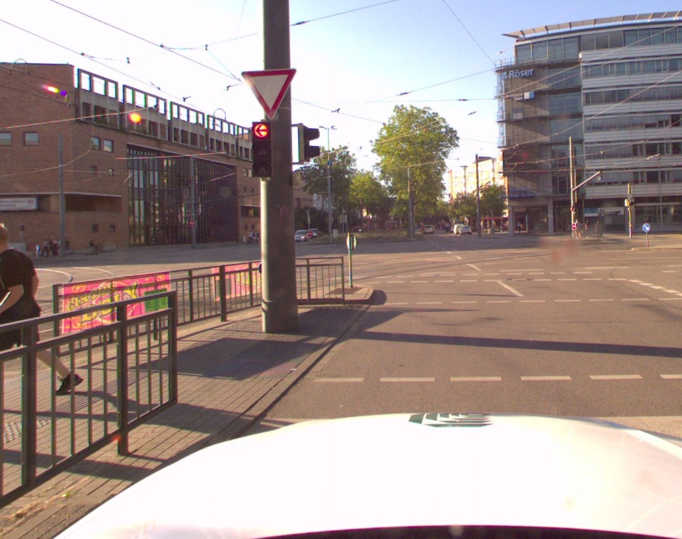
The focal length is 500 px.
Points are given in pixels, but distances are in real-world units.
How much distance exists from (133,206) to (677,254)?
6313 cm

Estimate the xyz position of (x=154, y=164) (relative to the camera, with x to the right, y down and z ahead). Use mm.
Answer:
(-23130, -13590, 69433)

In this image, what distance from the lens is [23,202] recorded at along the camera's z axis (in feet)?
198

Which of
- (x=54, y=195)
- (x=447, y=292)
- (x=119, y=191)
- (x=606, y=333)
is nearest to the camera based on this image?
(x=606, y=333)

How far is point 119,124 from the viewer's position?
221ft

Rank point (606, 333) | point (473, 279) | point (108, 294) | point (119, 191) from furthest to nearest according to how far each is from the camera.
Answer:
point (119, 191) > point (473, 279) > point (108, 294) > point (606, 333)

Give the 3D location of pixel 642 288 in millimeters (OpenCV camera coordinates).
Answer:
(6987, 506, 10486)

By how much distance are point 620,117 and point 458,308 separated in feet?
184

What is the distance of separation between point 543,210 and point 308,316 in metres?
69.8

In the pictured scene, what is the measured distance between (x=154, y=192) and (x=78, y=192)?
32.7 ft

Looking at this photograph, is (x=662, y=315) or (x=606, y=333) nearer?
(x=606, y=333)

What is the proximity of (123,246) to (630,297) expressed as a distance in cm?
6547

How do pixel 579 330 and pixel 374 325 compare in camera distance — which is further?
pixel 374 325

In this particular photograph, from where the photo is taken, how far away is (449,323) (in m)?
7.92

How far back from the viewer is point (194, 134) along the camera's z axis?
259ft

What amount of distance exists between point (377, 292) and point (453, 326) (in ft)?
15.2

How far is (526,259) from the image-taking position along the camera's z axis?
20.6 m

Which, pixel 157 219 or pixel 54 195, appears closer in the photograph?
pixel 54 195

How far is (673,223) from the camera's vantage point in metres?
52.0

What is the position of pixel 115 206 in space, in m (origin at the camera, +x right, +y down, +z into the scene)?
(-26.10, -7.76, 66.33)

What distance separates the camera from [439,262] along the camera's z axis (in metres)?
21.6

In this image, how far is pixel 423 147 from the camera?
2616 inches

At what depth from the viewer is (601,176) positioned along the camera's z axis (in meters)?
53.5
